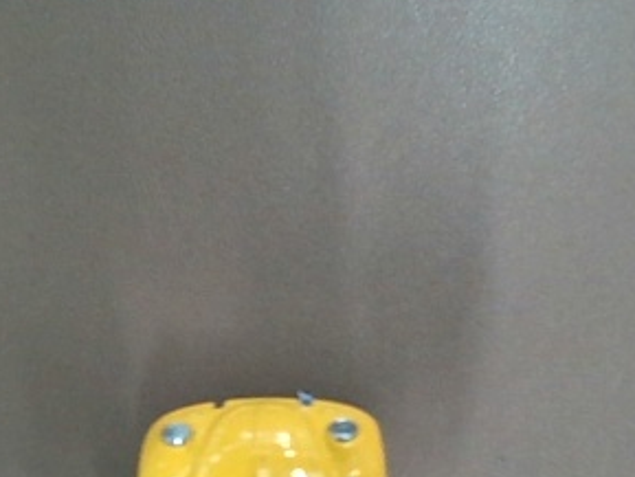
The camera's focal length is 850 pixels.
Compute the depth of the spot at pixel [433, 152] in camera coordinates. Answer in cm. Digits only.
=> 17.6
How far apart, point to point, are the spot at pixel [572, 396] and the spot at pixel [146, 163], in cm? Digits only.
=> 10.0
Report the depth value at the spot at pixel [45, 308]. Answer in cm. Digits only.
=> 17.4
